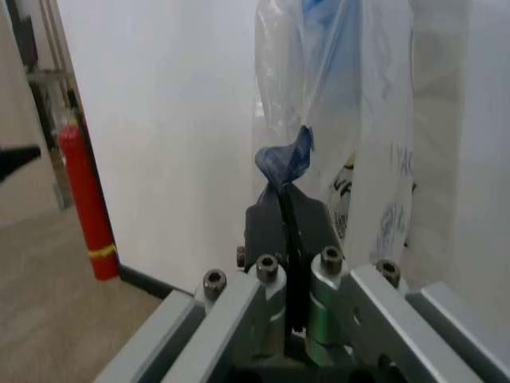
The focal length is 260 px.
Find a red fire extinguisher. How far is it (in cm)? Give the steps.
Position in the image: (98, 235)
Endpoints: (76, 204), (100, 198)
Apparent size = √((100 - 76)² + (204 - 198)²) = 25 px
Real size ≈ 8.8 cm
Distance from the camera = focal length × real size / apparent size = 260 × 8.8 / 25 = 91.5 cm
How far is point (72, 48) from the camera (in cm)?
73.1
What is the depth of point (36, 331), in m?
0.771
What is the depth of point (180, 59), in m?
0.552
